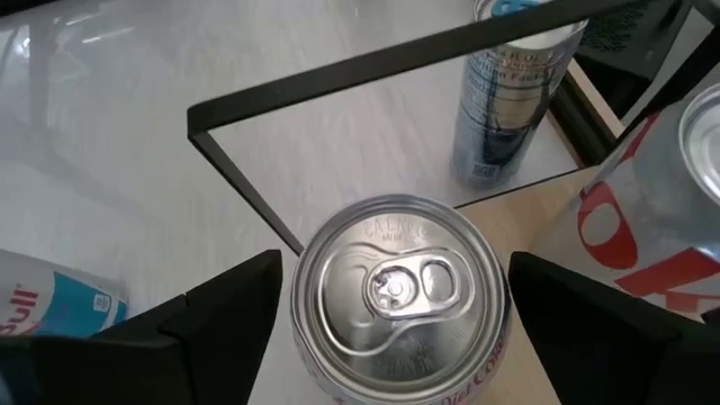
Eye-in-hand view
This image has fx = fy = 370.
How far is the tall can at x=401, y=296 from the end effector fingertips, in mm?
approximately 15 mm

